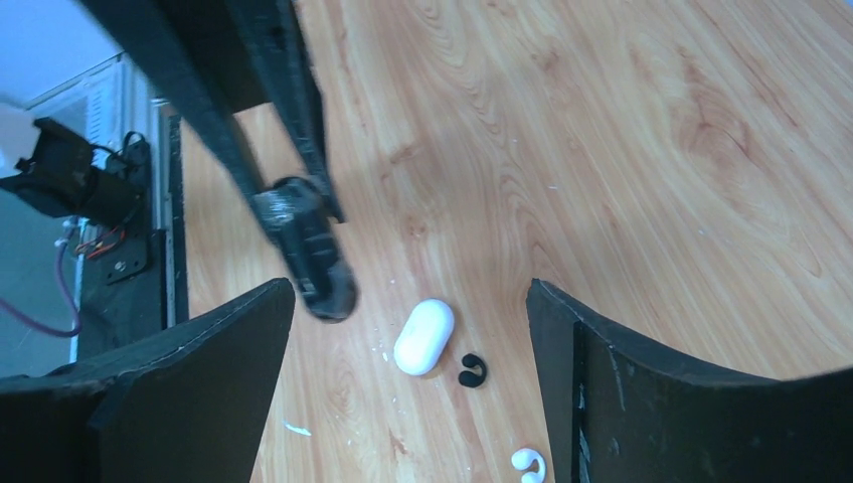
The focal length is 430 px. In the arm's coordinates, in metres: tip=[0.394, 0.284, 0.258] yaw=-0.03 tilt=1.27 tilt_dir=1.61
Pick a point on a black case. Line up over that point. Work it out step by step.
Black case: pixel (311, 257)
Spot straight below the gripper: (488, 364)
Error right in the picture ≈ -0.043 m
Error up in the picture ≈ 0.019 m
Picture right, in the arm's axes = (cos(yaw), sin(yaw)) = (cos(-0.03), sin(-0.03)) = (1.000, -0.030)
Picture up, in the arm's axes = (-sin(yaw), cos(yaw)) = (0.030, 1.000)
Move = error right × picture right + error up × picture up = -0.043 × (1.000, -0.030) + 0.019 × (0.030, 1.000) = (-0.042, 0.020) m
Target = tip + move = (0.394, 0.284) + (-0.042, 0.020) = (0.352, 0.304) m
Distance to move = √((-0.042)² + 0.020²) = 0.047 m
Lined up before moving (within 0.02 m)? 0.047 ≥ 0.02, so no
